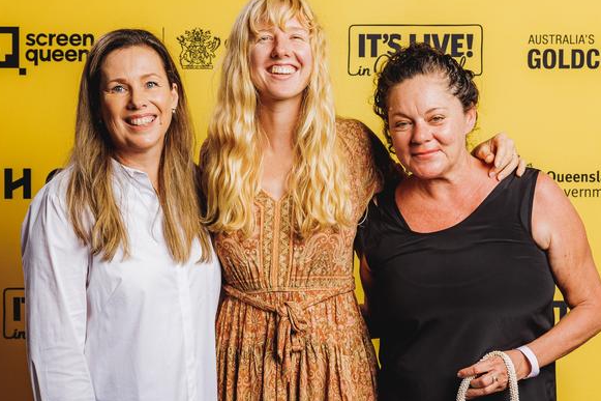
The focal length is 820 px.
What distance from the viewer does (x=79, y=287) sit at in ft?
4.67

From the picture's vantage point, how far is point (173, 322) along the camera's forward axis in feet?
4.90

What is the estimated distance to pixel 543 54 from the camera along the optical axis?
255 centimetres

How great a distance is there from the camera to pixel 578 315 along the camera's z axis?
5.26 ft

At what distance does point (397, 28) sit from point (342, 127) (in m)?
0.88

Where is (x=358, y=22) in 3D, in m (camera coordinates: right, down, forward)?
(0.18, -0.55, 2.55)

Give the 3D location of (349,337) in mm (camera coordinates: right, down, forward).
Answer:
(97, 272, 1645)

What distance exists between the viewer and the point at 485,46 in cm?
256

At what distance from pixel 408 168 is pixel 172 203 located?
465mm

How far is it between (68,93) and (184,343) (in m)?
1.36

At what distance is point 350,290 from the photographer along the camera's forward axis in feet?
5.57

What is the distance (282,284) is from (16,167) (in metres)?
1.33

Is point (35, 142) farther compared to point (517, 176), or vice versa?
point (35, 142)

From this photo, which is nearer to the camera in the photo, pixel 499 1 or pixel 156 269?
pixel 156 269

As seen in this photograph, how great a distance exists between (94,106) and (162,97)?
13 centimetres

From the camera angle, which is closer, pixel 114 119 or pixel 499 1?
pixel 114 119

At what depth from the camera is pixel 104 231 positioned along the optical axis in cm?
143

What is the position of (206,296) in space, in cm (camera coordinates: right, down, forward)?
(-18, 19, 159)

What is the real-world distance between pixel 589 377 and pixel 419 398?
4.02 ft

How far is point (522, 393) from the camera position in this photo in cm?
155

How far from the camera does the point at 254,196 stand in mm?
1668
